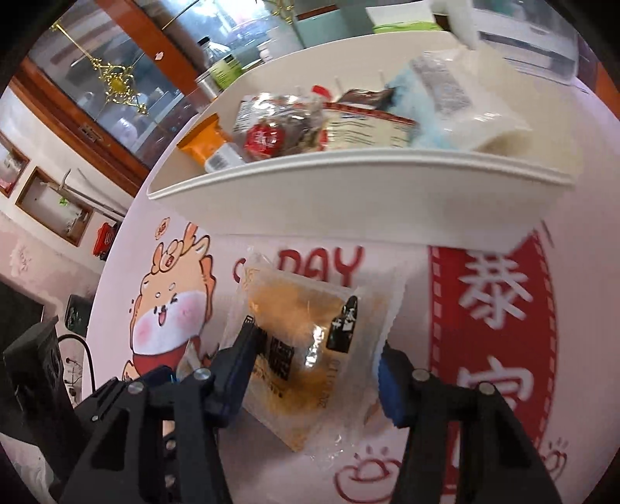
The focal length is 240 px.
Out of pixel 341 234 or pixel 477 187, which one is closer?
pixel 477 187

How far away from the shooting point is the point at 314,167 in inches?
3.95

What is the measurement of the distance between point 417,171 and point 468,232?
0.058 m

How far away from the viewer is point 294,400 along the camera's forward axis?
105mm

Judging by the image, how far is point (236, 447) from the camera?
138mm

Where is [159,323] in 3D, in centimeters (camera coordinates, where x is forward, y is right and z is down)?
(22.8, -17.5, 6.6)

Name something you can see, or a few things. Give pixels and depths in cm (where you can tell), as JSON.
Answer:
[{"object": "pale blue bag", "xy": [426, 116], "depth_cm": 12.8}, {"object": "clear packet", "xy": [310, 333]}, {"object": "red-labelled snack", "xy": [267, 135], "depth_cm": 19.8}, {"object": "orange packet", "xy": [202, 143], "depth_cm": 19.8}]

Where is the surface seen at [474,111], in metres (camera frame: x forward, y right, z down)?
(0.095, 0.100, -0.095)

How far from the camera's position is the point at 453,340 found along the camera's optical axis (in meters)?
0.118

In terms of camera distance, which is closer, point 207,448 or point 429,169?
point 207,448

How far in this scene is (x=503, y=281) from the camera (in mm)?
116

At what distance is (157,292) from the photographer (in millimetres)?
252

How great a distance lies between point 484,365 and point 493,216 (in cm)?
8.5

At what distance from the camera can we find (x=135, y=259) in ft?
1.061

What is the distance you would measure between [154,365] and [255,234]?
18.7 cm

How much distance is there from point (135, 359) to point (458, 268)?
0.357 m

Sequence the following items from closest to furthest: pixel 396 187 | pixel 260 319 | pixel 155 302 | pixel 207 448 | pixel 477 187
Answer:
pixel 207 448 → pixel 477 187 → pixel 396 187 → pixel 260 319 → pixel 155 302

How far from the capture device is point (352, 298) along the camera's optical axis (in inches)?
4.13
